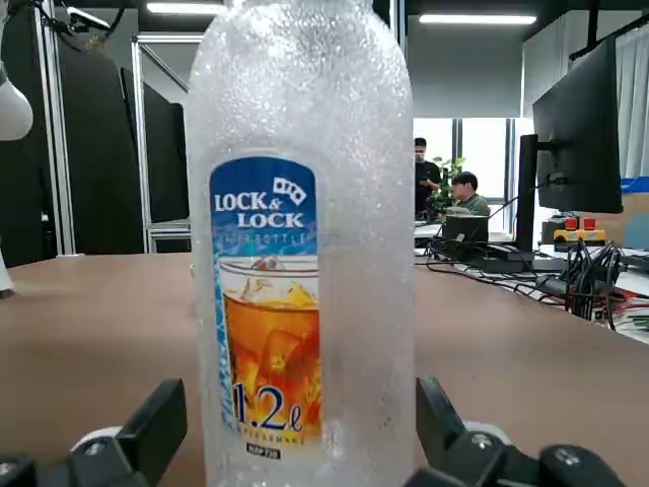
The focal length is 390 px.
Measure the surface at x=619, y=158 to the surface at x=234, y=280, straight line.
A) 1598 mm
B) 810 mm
B)

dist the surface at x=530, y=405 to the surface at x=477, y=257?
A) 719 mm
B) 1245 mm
A)

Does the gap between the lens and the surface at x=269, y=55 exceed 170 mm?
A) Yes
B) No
B)

